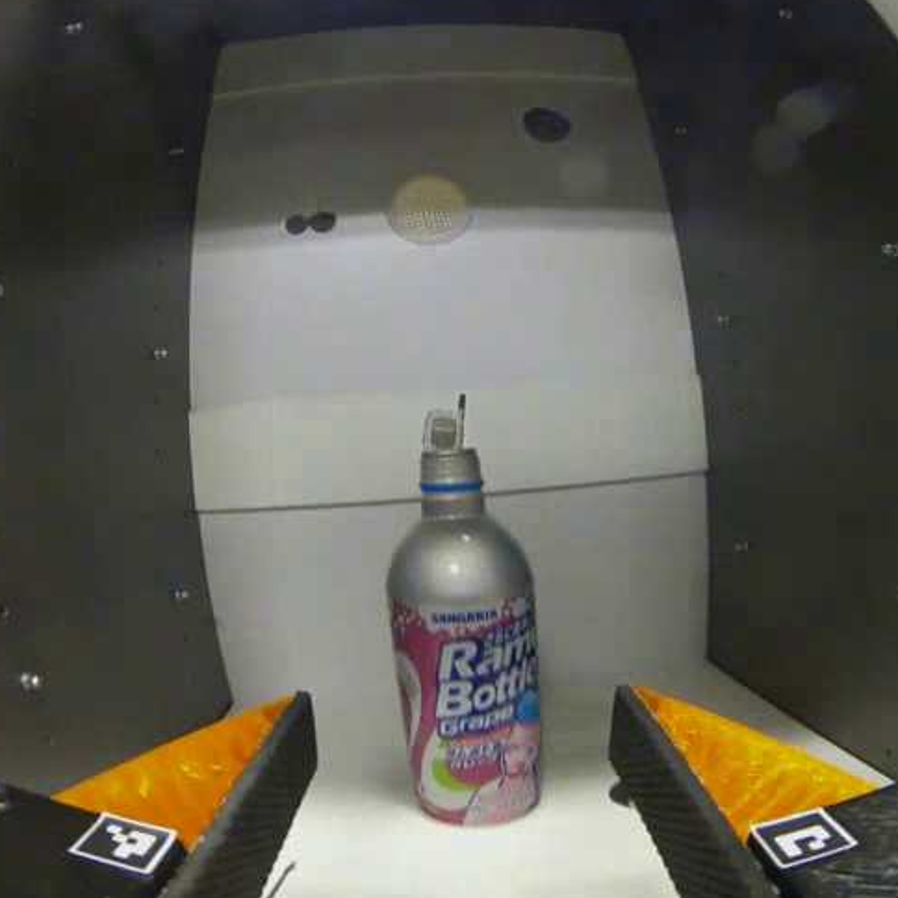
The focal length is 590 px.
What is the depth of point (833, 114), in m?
0.195
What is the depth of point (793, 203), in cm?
25.0
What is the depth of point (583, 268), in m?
0.384
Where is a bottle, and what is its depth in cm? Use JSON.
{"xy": [464, 659], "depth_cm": 20.7}
